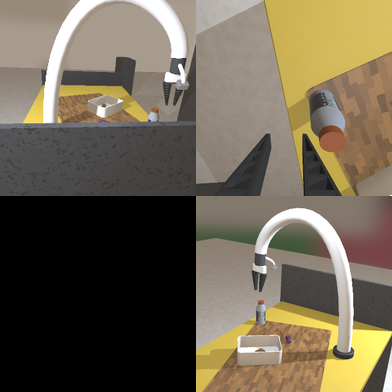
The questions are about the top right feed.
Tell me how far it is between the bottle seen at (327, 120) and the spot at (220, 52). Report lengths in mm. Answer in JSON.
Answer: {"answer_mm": 941}
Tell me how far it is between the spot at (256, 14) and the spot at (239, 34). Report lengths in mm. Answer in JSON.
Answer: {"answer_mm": 149}
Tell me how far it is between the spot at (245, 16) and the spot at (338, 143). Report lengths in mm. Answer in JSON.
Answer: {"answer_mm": 894}
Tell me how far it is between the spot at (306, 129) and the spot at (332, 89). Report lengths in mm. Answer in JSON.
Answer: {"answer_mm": 101}
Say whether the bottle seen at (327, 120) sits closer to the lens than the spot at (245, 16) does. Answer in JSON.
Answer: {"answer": true}
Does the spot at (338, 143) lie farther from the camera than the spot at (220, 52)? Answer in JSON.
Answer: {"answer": false}
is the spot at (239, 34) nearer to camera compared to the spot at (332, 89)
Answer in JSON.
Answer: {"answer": false}
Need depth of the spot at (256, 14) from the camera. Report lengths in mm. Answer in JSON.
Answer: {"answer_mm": 826}
